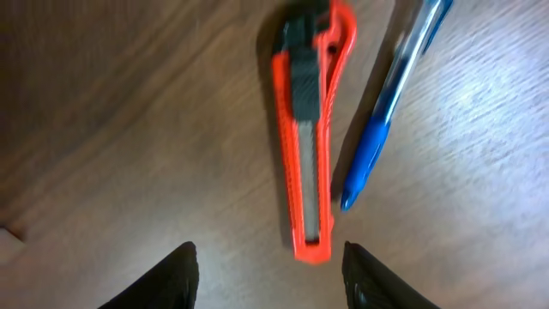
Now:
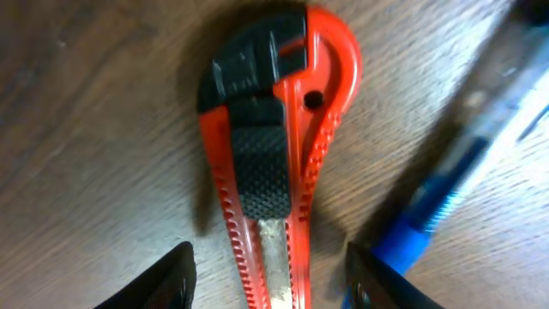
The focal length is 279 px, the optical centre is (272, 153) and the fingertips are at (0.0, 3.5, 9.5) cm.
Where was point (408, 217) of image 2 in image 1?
[373, 118]
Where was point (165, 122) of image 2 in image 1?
[247, 67]
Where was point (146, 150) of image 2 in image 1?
[234, 86]
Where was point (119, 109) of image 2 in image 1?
[222, 59]
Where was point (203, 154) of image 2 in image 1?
[268, 87]
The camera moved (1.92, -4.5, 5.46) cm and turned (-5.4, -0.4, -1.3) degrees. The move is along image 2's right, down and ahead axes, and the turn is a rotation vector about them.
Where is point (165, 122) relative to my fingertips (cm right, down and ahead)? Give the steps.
In image 1: (247, 67)
Lens distortion: small
Corrected for the turn = (247, 67) rotated by (5.4, 0.4, 1.3) degrees = (250, 37)
Disparity in x = 250 - 165 = 85 px
Pixels from centre = 250 - 272 = -22 px
Depth = (focal length * move right - pixels from centre * move ahead) / disparity = (279 * 1.92 - (-22) * 5.46) / 85 = (535.68 - (-120.12)) / 85 = 655.8 / 85 = 7.7 cm
Right of the camera = (x - centre x) * depth / focal length = (165 - 272) * 7.7 / 279 = -3.0 cm
Down from the camera = (y - centre y) * depth / focal length = (122 - 153) * 7.7 / 279 = -0.9 cm
Offset = (right, down, depth) - fingertips = (-3.0, -0.9, 7.7) - (0.0, 3.5, 9.5) = (-3.0, -4.4, -1.8) cm
Would the fingertips close on that exact spot? no
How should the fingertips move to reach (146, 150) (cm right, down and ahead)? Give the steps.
In image 1: (234, 86)
Lens distortion: small
Corrected for the turn = (234, 86) rotated by (5.4, 0.4, 1.3) degrees = (237, 57)
Disparity in y = 57 - 150 = -93 px
Pixels from centre = 57 - 153 = -96 px
Depth = (focal length * move down - pixels from centre * move ahead) / disparity = (279 * (-4.5) - (-96) * 5.46) / (-93) = (-1255.5 - (-524.16)) / (-93) = -731.34 / (-93) = 7.9 cm
Right of the camera = (x - centre x) * depth / focal length = (146 - 272) * 7.9 / 279 = -3.6 cm
Down from the camera = (y - centre y) * depth / focal length = (150 - 153) * 7.9 / 279 = -0.1 cm
Offset = (right, down, depth) - fingertips = (-3.6, -0.1, 7.9) - (0.0, 3.5, 9.5) = (-3.6, -3.6, -1.6) cm
Would the fingertips close on that exact spot? no
